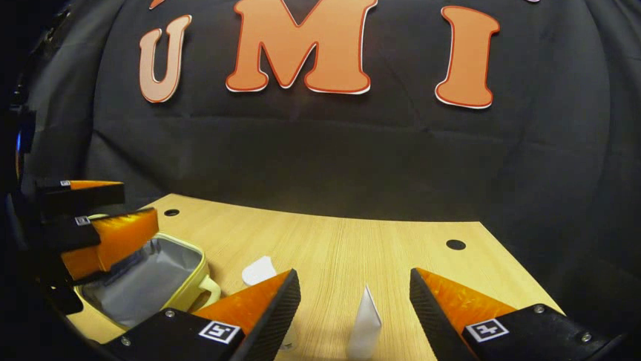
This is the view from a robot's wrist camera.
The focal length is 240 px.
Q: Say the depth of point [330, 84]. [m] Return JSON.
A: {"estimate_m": 0.508}
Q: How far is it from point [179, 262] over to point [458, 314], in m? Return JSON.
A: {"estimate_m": 0.501}
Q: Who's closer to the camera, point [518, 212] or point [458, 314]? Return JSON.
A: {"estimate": "point [458, 314]"}
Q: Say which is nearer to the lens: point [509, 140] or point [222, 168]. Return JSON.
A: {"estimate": "point [509, 140]"}
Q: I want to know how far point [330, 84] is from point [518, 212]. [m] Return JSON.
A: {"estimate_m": 0.703}
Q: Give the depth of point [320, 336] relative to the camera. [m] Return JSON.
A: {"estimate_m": 0.288}
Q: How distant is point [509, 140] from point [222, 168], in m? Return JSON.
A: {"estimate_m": 0.810}
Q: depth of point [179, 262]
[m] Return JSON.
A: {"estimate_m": 0.406}
